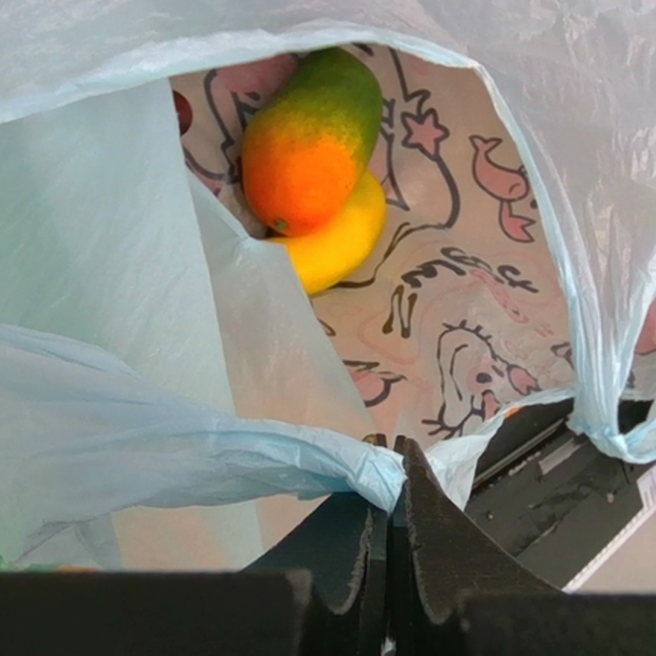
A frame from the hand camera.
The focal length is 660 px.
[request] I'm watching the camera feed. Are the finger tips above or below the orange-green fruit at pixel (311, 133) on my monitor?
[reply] below
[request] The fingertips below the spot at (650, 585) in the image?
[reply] no
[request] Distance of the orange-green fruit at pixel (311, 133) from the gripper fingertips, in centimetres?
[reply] 22.8 cm
